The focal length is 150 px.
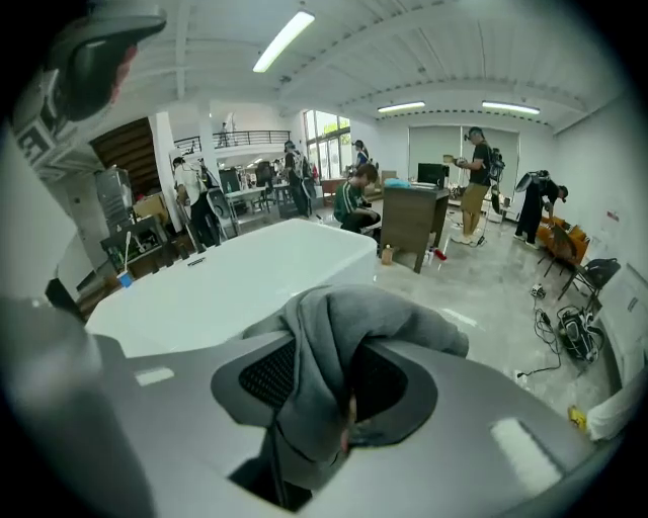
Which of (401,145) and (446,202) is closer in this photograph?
(446,202)

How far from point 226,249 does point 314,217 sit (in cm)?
259.6

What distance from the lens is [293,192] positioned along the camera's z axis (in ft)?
9.37

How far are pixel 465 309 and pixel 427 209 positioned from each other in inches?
32.14

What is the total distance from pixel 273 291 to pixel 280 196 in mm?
2696

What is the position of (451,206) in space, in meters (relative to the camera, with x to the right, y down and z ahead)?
(3.542, -1.425, 3.543)

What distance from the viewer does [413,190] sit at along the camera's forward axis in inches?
41.75

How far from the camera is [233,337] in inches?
11.30

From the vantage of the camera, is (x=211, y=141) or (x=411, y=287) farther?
(x=211, y=141)

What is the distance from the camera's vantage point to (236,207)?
280.2 centimetres

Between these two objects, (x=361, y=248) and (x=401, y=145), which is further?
(x=401, y=145)

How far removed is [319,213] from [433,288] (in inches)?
113.90

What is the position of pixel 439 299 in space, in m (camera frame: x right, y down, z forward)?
(0.873, 0.334, 1.002)

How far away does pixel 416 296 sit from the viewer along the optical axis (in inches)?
42.02

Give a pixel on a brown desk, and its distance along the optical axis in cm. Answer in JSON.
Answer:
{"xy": [413, 217], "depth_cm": 114.4}

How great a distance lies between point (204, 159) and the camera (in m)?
1.90

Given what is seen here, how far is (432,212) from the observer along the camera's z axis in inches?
40.61

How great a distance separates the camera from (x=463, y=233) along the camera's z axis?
1.85m
